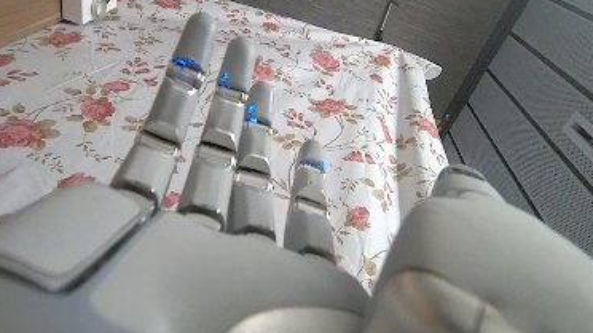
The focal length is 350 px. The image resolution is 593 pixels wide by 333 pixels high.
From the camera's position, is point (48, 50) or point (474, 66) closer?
point (48, 50)

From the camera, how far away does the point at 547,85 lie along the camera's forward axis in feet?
5.113

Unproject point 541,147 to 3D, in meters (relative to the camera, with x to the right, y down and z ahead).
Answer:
(0.988, -0.074, 1.499)

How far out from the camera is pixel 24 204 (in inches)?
15.25

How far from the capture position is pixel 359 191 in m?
0.544

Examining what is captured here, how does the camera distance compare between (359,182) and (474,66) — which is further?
(474,66)

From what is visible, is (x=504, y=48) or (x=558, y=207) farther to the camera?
(x=504, y=48)

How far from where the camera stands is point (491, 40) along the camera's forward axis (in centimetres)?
194.5

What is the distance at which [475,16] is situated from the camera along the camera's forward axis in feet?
6.206

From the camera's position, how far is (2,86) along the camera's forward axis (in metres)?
0.508

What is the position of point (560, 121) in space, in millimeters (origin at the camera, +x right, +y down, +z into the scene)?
(1020, -163, 1436)

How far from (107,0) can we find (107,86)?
33.3 centimetres

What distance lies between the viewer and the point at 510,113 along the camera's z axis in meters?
1.730

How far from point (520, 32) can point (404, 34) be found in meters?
0.553

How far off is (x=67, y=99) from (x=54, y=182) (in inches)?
6.60

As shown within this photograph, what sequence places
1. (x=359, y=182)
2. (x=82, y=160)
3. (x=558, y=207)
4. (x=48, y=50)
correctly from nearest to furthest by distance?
(x=82, y=160), (x=359, y=182), (x=48, y=50), (x=558, y=207)

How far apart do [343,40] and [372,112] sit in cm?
36.3

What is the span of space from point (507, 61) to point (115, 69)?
1900 millimetres

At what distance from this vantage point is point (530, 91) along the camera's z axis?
64.75 inches

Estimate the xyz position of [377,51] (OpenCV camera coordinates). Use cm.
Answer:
(22.4, -30.1, 101.0)

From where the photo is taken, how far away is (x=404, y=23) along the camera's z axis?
1922 mm

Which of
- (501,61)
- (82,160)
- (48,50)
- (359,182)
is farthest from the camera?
(501,61)

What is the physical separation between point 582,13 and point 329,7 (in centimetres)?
108.8
